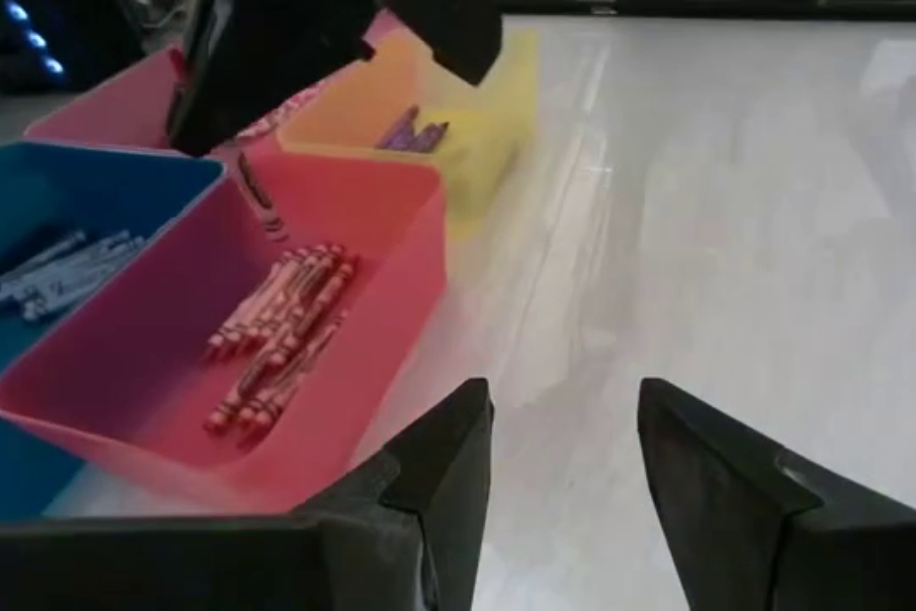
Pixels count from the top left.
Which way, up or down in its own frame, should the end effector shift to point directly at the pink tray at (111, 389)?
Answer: down
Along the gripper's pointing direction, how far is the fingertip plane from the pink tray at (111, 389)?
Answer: 5.3 inches
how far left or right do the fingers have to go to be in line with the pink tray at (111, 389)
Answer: left 8.0 inches
